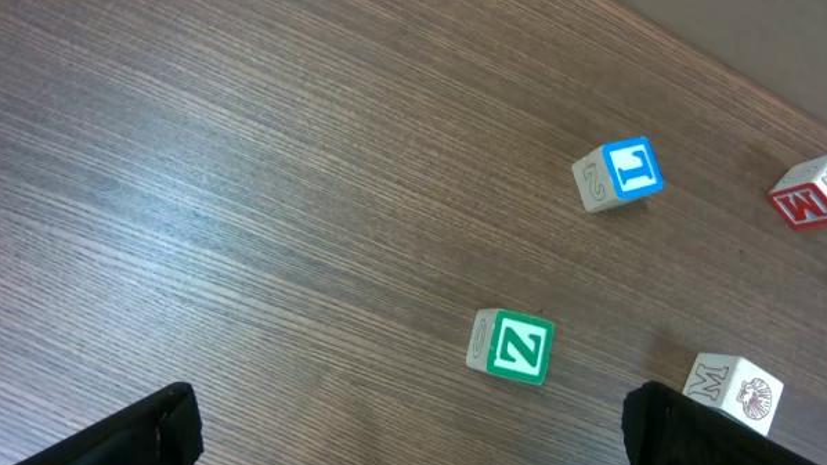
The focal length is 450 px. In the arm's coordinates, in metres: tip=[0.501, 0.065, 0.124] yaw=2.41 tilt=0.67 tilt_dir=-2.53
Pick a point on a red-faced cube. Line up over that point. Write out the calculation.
Red-faced cube: pixel (813, 197)
Where the gripper would land: (369, 365)
Gap right in the image ≈ 0.260 m
Gap up in the image ≈ 0.099 m
Image right, in the arm's axes = (cos(yaw), sin(yaw)) = (cos(2.41), sin(2.41)) = (-0.744, 0.668)
Image up, in the arm's axes = (-sin(yaw), cos(yaw)) = (-0.668, -0.744)
Move = gap right × image right + gap up × image up = 0.260 × (-0.744, 0.668) + 0.099 × (-0.668, -0.744) = (-0.260, 0.100) m
Goal = tip + move = (0.501, 0.065) + (-0.260, 0.100) = (0.241, 0.165) m
Length of the move = √((-0.260)² + 0.100²) = 0.279 m
Lined up to begin with (within 0.02 m)? 0.279 ≥ 0.02, so no
